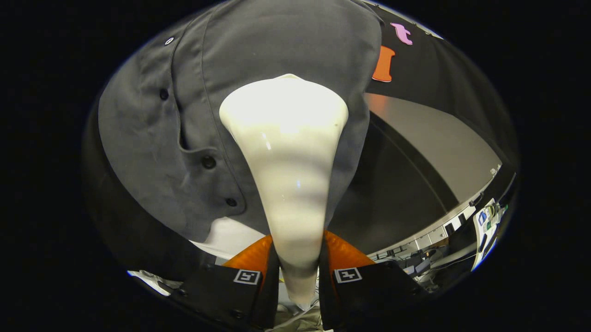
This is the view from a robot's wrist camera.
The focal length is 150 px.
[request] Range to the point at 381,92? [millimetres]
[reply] approx. 713mm
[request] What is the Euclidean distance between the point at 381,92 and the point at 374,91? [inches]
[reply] approx. 2.1in
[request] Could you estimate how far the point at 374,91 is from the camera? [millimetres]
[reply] approx. 711mm
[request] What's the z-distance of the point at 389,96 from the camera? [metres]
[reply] approx. 0.725m
